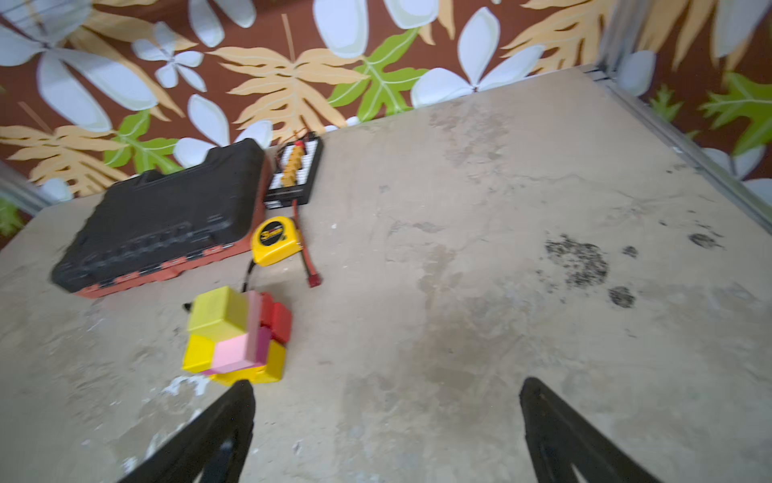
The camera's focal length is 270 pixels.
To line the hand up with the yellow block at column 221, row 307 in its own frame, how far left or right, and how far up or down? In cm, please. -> left by 12.6 cm, then down by 5.2 cm
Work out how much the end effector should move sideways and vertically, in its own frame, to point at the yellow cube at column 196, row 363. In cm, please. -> left by 15.4 cm, then down by 9.8 cm
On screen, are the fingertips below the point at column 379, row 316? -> yes
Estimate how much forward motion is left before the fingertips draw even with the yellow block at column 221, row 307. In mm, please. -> approximately 106 mm
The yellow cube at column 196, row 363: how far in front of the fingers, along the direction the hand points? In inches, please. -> approximately 3.8 in
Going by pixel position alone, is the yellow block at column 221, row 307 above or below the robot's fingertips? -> above
